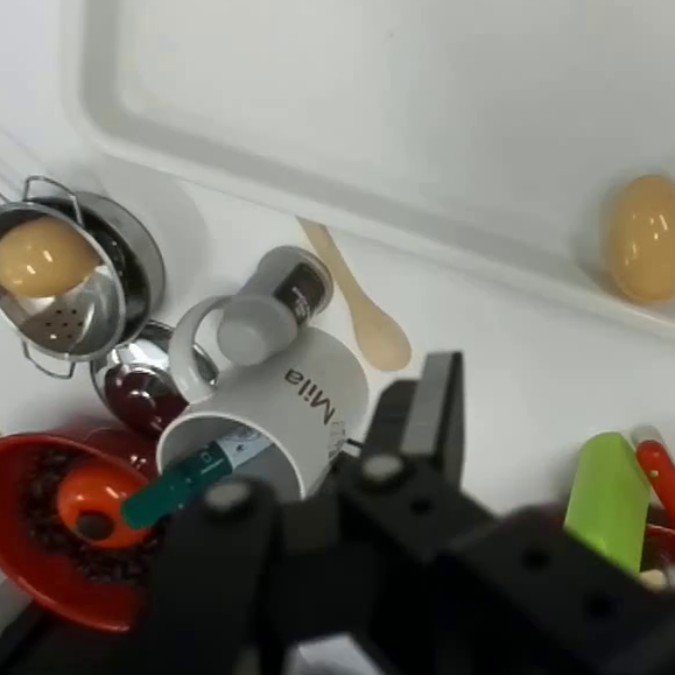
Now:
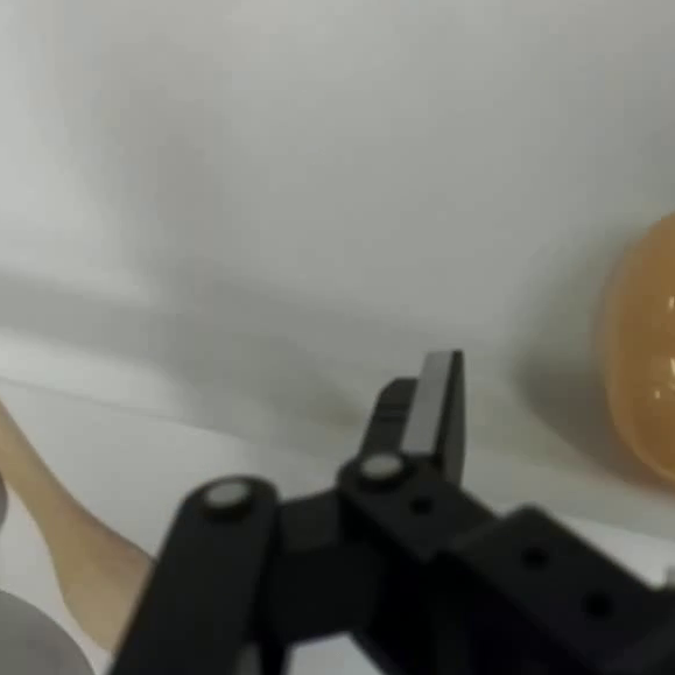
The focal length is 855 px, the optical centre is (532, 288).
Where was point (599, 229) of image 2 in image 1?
[617, 179]
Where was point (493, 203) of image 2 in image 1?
[566, 164]
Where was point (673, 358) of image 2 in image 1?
[634, 244]
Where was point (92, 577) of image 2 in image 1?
[370, 331]
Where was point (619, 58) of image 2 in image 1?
[627, 101]
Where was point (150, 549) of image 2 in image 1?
[397, 319]
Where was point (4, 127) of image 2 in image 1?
[350, 118]
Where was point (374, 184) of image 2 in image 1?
[512, 152]
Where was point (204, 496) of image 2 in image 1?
on the gripper
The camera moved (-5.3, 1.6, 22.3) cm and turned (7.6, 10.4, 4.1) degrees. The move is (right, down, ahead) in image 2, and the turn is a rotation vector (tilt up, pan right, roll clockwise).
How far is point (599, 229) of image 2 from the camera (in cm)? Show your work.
Match in image 1: (617, 179)
Lens distortion: small
Corrected for the turn = (617, 179) rotated by (-7.6, -10.4, -4.1) degrees = (457, 293)
Shift in x = 457 - 599 = -142 px
Pixels from centre = 457 - 532 = -75 px
Depth = (focal length · move right - pixels from centre · move ahead) / shift = (855 · (-5.3) - (-75) · 22.3) / (-142) = (-4531.5 - (-1672.5)) / (-142) = -2859 / (-142) = 20.1 cm
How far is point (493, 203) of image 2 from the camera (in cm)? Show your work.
Match in image 1: (566, 164)
Lens distortion: small
Corrected for the turn = (566, 164) rotated by (-7.6, -10.4, -4.1) degrees = (405, 281)
Shift in x = 405 - 493 = -88 px
Pixels from centre = 405 - 532 = -127 px
Depth = (focal length · move right - pixels from centre · move ahead) / shift = (855 · (-5.3) - (-127) · 22.3) / (-88) = (-4531.5 - (-2832.1)) / (-88) = -1699.4 / (-88) = 19.3 cm
